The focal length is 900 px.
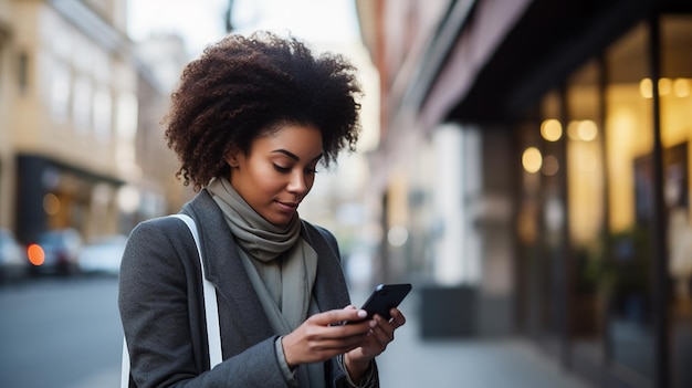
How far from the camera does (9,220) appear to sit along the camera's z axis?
3638cm

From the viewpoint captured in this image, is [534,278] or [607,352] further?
[534,278]

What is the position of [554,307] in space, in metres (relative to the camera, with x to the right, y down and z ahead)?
(2.41, 1.32, 10.45)

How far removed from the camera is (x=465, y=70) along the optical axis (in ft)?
27.8

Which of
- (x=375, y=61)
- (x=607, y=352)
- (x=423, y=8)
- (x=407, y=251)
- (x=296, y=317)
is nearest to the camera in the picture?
(x=296, y=317)

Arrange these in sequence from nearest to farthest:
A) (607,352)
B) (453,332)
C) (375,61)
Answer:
(607,352) < (453,332) < (375,61)

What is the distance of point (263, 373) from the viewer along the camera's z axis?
1.88 metres

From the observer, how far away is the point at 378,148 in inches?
1083

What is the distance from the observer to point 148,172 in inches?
2379

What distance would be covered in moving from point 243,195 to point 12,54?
37613 millimetres

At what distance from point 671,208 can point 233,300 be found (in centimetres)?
533

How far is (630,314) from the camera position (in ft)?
25.0

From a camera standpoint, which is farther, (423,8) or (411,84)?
(423,8)

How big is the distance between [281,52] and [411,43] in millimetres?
18558

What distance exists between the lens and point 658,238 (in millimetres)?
6703

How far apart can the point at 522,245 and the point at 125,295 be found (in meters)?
10.7

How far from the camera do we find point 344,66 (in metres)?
2.43

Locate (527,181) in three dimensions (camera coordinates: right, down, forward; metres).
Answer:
(2.44, -0.16, 12.12)

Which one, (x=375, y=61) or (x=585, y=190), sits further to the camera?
(x=375, y=61)

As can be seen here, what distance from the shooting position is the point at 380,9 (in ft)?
110

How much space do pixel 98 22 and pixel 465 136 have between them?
34587mm

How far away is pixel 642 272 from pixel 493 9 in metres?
2.50

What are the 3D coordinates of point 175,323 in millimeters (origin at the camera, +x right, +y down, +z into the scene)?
(-373, 282, 1969)
